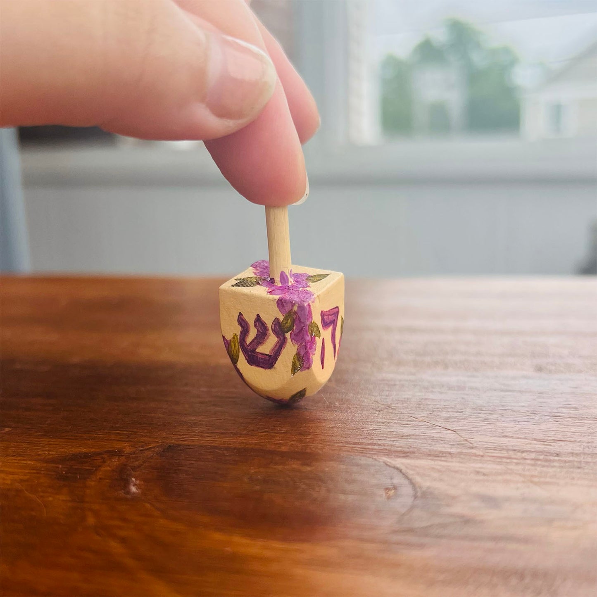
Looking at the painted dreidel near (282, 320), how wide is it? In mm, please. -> 23 millimetres
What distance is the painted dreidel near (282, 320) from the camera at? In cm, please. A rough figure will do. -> 16 centimetres
